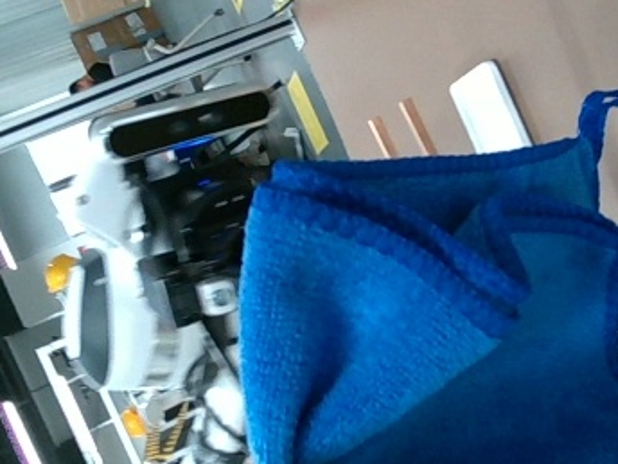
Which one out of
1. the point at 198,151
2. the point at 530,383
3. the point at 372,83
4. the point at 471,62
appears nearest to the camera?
the point at 530,383

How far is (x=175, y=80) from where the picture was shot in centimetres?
131.6

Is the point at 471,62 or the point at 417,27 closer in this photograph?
the point at 471,62

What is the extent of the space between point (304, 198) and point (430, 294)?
32 millimetres

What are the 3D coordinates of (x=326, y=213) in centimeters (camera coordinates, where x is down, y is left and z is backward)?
(-0.4, -0.4, -14.1)

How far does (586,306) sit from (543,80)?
1.931ft

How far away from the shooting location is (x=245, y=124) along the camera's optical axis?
0.373 metres

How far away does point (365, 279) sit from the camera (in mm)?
141

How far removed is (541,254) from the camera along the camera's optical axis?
171 millimetres

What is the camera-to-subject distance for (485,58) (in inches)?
31.38

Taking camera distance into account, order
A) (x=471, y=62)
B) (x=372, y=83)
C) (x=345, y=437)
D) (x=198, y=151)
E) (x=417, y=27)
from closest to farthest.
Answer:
(x=345, y=437) → (x=198, y=151) → (x=471, y=62) → (x=417, y=27) → (x=372, y=83)

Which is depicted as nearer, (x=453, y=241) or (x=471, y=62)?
(x=453, y=241)

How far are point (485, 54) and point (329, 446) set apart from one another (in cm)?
72.6

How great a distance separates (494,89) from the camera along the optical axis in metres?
0.777

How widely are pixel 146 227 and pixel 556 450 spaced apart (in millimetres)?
245

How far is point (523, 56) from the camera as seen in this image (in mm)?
726

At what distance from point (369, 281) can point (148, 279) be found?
0.231 m

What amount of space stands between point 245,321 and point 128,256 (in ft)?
0.737

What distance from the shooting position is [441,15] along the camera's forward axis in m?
0.850

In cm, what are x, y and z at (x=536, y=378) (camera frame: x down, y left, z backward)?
(3.6, -5.6, -16.7)

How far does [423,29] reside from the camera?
908mm

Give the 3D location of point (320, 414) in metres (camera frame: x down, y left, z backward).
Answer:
(0.038, -0.002, -0.142)
